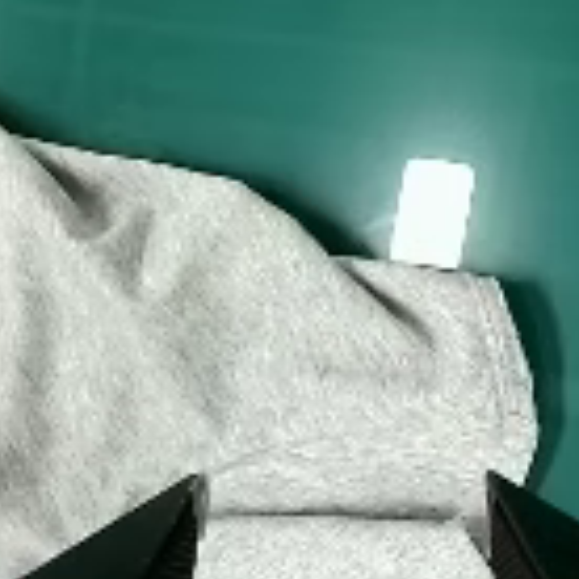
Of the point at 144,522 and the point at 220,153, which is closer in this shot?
the point at 144,522

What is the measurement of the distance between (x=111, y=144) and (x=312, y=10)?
8.8cm

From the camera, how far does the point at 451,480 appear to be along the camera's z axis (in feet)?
1.010

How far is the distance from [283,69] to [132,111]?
60 millimetres

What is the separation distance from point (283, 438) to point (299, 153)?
98 millimetres

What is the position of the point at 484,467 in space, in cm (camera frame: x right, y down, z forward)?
(6.2, 5.7, 30.1)

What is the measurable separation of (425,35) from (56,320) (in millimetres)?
164

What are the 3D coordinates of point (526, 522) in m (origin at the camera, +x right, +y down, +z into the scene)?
(0.037, 0.036, 0.147)

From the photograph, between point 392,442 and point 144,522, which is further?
point 392,442

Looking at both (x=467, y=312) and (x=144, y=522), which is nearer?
(x=144, y=522)

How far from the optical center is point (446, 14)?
0.305m

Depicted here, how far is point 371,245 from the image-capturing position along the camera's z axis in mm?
319

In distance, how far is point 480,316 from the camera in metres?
0.293

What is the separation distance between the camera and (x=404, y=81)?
0.312 meters

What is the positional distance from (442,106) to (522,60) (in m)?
0.027

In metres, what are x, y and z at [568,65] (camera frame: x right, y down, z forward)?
(0.082, -0.066, 0.290)

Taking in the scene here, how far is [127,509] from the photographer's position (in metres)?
0.356

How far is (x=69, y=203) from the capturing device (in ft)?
1.109

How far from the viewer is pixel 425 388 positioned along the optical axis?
30.7 centimetres

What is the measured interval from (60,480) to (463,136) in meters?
0.192

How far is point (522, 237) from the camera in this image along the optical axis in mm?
297
